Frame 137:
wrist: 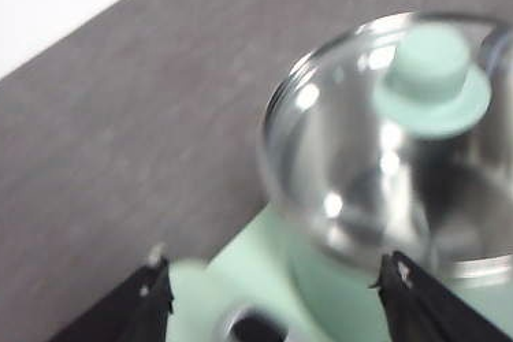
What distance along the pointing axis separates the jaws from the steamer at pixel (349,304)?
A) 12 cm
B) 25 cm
A)

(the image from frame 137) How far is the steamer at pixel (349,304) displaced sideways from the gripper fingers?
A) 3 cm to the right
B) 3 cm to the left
A)

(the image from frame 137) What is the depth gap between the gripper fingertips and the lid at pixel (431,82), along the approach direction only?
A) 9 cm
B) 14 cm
B)

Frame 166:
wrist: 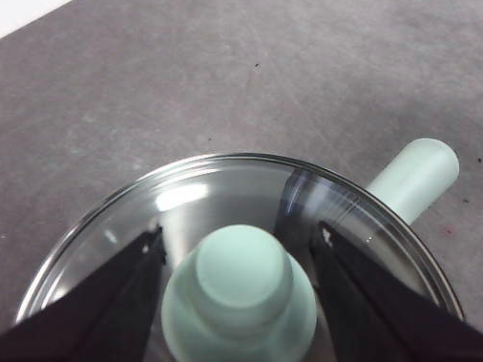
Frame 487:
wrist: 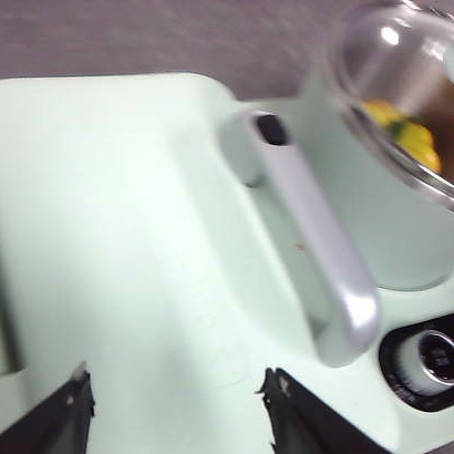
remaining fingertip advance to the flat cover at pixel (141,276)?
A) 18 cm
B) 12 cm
B)

